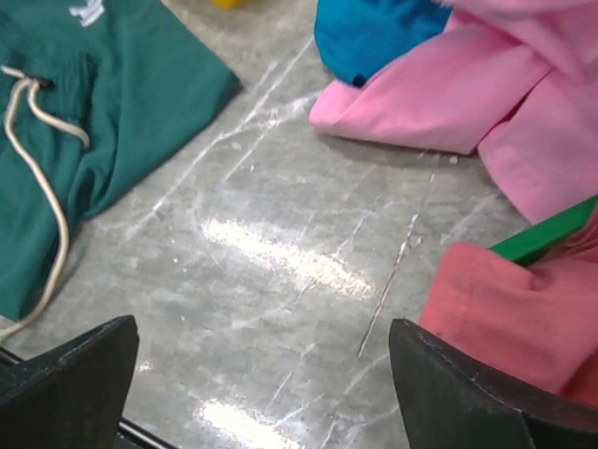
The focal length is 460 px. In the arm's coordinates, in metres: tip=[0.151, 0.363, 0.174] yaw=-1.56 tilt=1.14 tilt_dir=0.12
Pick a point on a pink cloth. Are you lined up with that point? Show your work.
Pink cloth: pixel (532, 91)
Spot straight below the gripper: (333, 362)
Error right in the picture ≈ 0.126 m
Error up in the picture ≈ 0.147 m
Picture right, in the arm's axes = (cos(yaw), sin(yaw)) = (cos(-1.56), sin(-1.56)) = (0.011, -1.000)
Picture up, in the arm's axes = (-sin(yaw), cos(yaw)) = (1.000, 0.011)
Move = error right × picture right + error up × picture up = 0.126 × (0.011, -1.000) + 0.147 × (1.000, 0.011) = (0.148, -0.124) m
Goal = tip + move = (0.151, 0.363) + (0.148, -0.124) = (0.299, 0.239) m
Length of the move = √(0.148² + (-0.124)²) = 0.193 m
Lined up (within 0.02 m)? 0.193 ≥ 0.02, so no
